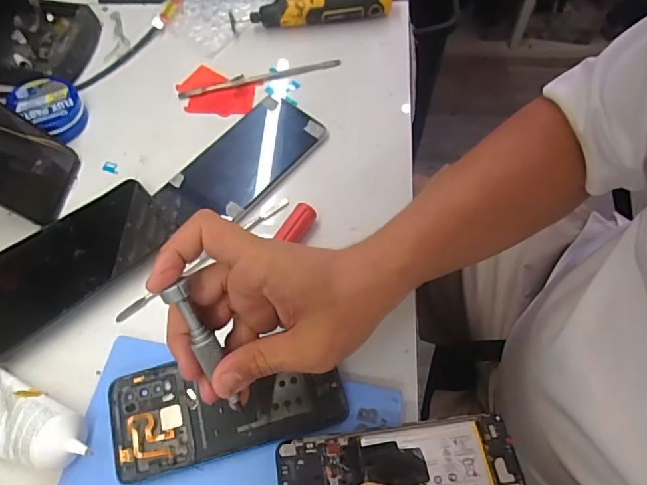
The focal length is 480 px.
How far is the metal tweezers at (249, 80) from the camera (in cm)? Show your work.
Opposite edges: (177, 96), (340, 62)
Physical span parallel to the image plane ≈ 16.4 cm
Span in the image = √((340 − 177)² + (96 − 62)²) = 167 px
Depth = focal length × physical span / span in the image = 480 × 16.4 / 167 = 47.1 cm
